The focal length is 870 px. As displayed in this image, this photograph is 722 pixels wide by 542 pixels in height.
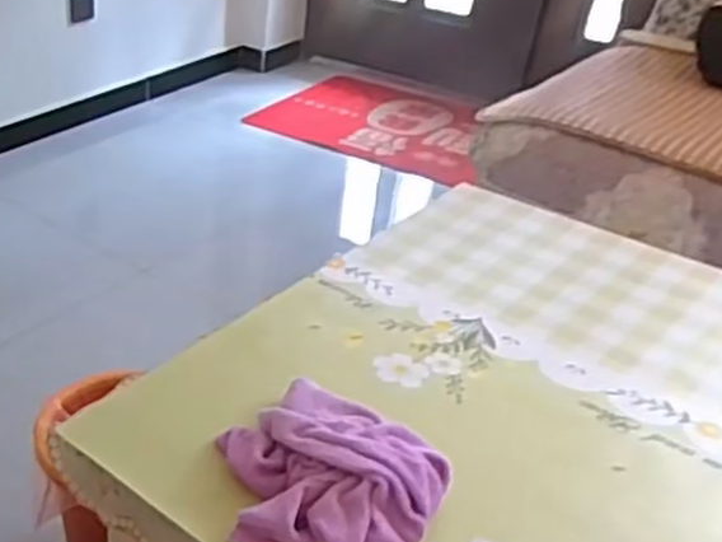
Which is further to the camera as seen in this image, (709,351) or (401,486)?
(709,351)

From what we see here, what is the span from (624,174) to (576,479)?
911 millimetres

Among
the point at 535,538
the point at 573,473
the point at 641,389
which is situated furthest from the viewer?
the point at 641,389

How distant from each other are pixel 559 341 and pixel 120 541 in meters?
0.519

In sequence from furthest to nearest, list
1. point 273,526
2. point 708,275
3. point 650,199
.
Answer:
1. point 650,199
2. point 708,275
3. point 273,526

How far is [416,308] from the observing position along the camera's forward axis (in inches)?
41.11

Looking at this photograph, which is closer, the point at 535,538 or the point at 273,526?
the point at 273,526

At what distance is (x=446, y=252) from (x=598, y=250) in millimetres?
185

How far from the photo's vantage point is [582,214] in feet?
5.532

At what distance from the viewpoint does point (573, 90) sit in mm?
1943

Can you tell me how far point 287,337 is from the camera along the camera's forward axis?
95.3cm

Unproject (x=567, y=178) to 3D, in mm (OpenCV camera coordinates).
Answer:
(338, -153, 1701)

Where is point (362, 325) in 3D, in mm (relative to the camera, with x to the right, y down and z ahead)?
(-4, 62, 1000)

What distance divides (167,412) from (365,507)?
8.97 inches

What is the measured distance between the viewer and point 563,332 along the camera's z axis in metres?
1.041

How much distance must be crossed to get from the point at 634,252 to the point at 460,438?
45.5cm

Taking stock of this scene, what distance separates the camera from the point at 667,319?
1092 mm

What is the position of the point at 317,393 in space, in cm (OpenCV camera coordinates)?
(-4.3, 11.5, 82.4)

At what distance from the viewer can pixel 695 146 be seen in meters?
1.703

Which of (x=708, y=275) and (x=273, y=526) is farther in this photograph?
(x=708, y=275)

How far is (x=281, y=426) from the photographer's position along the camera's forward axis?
76.6cm

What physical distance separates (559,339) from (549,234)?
0.792ft

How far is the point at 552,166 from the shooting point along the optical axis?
171.4 centimetres
